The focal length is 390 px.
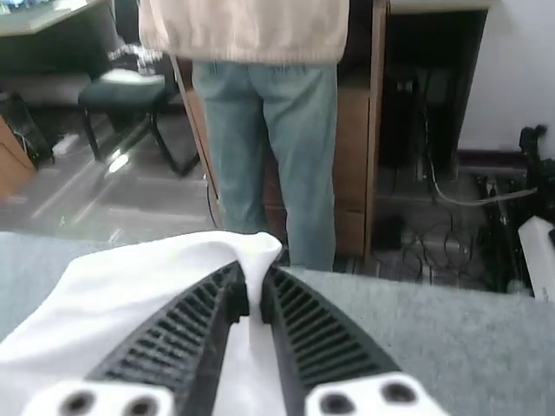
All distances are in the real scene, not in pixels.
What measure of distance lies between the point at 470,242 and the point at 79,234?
4.902ft

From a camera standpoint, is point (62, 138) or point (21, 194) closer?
point (21, 194)

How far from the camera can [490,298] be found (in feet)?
1.192

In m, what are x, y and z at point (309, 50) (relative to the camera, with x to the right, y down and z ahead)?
(0.070, -0.294, 0.761)

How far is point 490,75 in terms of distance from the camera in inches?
56.25

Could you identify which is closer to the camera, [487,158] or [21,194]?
[487,158]

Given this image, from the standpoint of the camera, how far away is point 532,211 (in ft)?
4.254

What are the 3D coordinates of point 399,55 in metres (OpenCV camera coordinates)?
(0.455, -0.533, 1.425)

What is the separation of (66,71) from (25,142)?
16.95 inches

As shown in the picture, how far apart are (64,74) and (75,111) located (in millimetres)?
243

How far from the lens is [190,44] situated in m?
0.786

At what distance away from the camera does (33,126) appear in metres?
2.052

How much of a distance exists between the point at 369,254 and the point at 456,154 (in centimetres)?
63.2

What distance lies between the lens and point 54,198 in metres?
1.831

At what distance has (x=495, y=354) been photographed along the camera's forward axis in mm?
327

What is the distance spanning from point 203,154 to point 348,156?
43.6 centimetres

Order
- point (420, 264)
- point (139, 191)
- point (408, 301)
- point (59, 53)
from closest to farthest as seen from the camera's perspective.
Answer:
point (408, 301) < point (420, 264) < point (139, 191) < point (59, 53)

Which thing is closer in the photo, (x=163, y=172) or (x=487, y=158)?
(x=487, y=158)

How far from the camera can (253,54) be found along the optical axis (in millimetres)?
760

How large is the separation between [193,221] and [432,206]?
92.9 centimetres

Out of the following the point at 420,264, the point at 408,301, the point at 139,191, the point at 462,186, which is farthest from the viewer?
the point at 139,191

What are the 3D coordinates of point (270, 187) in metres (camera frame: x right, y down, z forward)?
(-0.005, -0.047, 1.191)

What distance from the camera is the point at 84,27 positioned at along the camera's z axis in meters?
1.952
